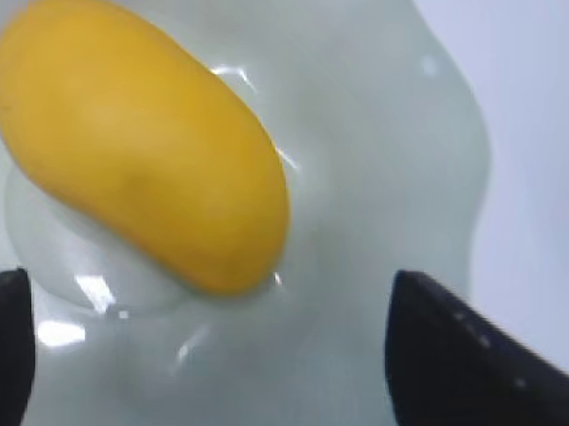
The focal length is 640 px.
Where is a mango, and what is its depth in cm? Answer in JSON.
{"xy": [123, 128], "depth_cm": 18.4}
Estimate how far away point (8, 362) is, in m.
0.106
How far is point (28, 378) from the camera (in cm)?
11.6
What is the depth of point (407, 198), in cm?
19.5
